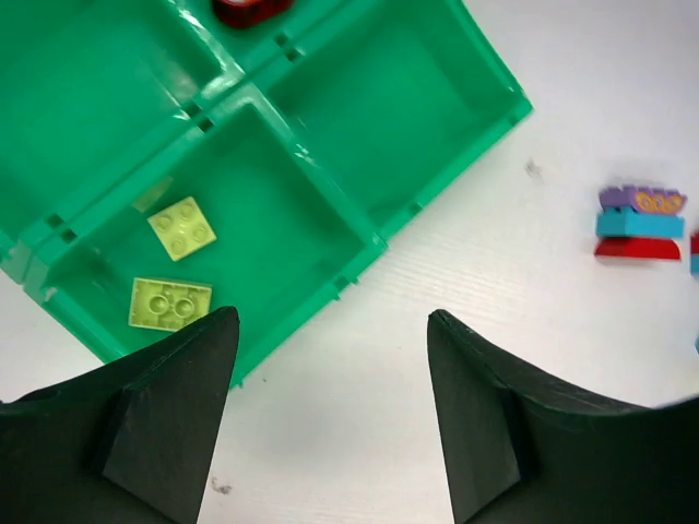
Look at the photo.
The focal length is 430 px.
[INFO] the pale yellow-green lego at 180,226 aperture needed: 31 mm
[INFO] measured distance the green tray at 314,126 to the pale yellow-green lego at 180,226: 120 mm
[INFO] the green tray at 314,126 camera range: 312 mm
